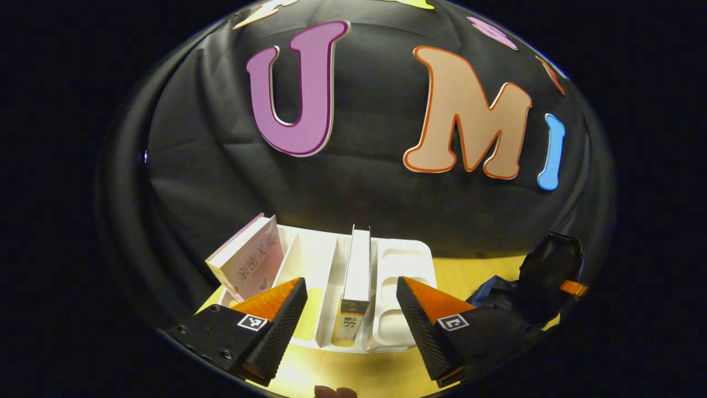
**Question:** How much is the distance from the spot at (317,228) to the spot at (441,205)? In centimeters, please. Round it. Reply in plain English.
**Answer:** Going straight from the spot at (317,228) to the spot at (441,205) covers 35 centimeters.

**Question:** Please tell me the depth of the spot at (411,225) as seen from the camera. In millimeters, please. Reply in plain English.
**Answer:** The spot at (411,225) has a depth from the camera of 449 millimeters.

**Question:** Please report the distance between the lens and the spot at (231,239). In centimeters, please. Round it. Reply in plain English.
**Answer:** The distance between the lens and the spot at (231,239) is 21 centimeters.

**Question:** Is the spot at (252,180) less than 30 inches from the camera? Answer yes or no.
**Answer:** Yes

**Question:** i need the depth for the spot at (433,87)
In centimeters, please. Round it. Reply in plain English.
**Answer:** The distance from the camera to the spot at (433,87) is 25 centimeters.

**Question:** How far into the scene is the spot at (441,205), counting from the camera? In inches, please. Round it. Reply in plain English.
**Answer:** In camera coordinates, the spot at (441,205) has a depth of 16 inches.

